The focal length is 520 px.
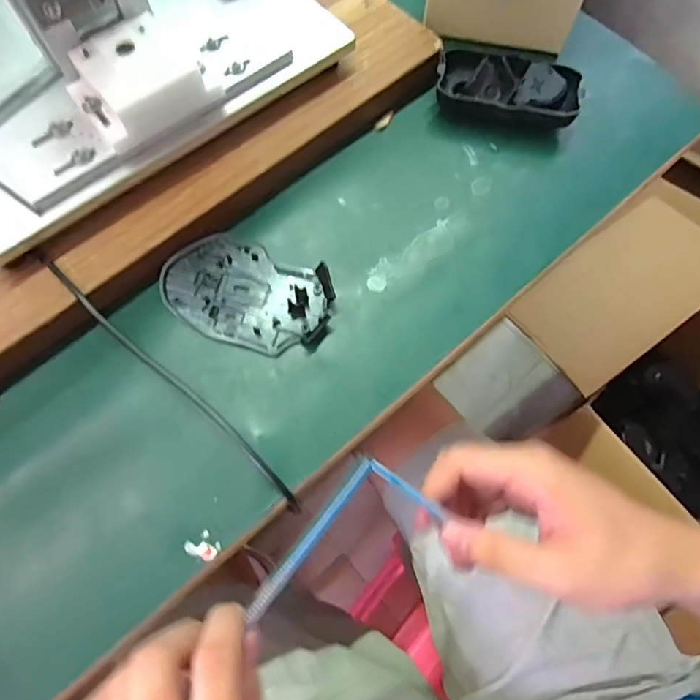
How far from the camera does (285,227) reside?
0.38 meters

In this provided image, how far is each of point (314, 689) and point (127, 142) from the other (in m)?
0.43

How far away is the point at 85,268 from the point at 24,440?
11.6cm

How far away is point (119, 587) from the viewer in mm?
306

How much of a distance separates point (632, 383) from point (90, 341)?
0.95 m

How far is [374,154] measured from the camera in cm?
40.8

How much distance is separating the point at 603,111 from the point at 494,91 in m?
0.10

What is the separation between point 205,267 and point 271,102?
13.6 centimetres

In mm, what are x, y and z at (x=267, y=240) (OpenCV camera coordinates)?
(-60, -80, 376)

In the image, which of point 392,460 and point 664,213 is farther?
point 664,213

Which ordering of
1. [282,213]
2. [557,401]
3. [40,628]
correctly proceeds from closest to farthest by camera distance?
[40,628]
[282,213]
[557,401]

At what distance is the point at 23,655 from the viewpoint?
29.3 cm

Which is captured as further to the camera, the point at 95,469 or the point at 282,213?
the point at 282,213

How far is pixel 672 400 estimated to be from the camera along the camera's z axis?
1.03 m

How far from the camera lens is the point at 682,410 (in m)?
1.03

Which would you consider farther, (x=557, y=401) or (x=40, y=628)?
(x=557, y=401)

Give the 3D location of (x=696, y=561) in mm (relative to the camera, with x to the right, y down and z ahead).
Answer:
(173, 105, 256)

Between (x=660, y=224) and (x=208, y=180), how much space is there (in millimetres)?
724

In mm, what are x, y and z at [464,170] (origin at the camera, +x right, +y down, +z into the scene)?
(89, -140, 403)

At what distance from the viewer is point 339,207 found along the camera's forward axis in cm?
39.0

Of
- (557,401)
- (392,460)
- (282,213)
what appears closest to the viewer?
(282,213)

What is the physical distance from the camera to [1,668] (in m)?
0.29

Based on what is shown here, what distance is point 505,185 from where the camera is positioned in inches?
15.76
